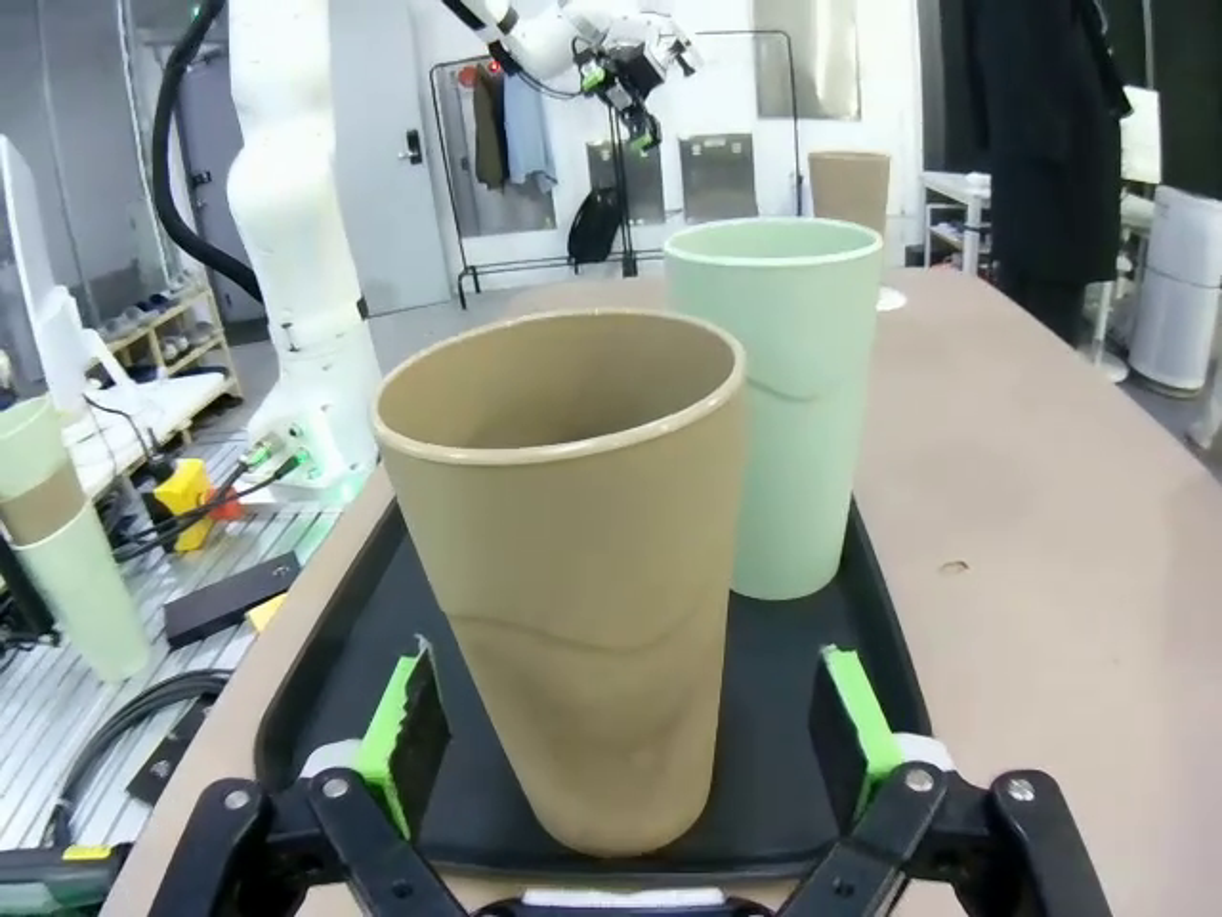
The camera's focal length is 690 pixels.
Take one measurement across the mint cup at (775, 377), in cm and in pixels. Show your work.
Actual size ~ 17.1 cm
Endpoints: (775, 218), (775, 598)
Size in the image = 598 - 218 = 380 px
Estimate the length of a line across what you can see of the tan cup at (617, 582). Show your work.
Actual size ~ 6.9 cm
Endpoints: (430, 582), (728, 582)
Size in the image = 728 - 430 = 298 px
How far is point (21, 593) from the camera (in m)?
0.399
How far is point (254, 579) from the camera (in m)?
0.583
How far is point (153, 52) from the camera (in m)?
2.871
